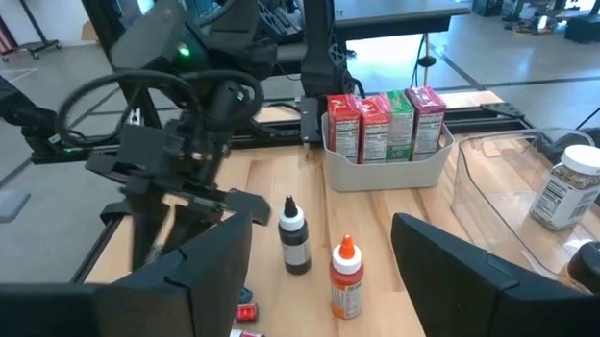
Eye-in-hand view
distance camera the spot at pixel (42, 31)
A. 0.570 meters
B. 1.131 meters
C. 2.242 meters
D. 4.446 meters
D. 4.446 meters
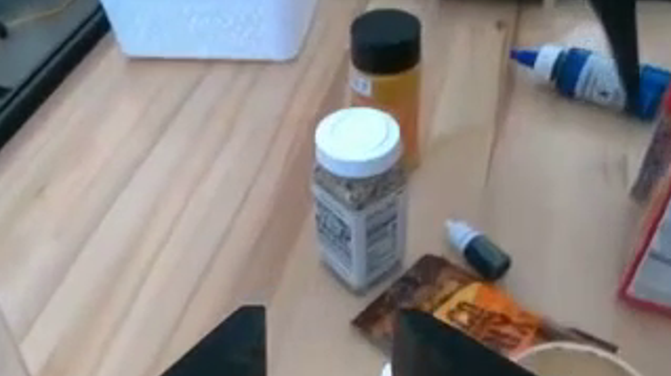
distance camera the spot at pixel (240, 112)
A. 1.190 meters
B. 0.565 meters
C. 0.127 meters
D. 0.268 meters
B. 0.565 meters
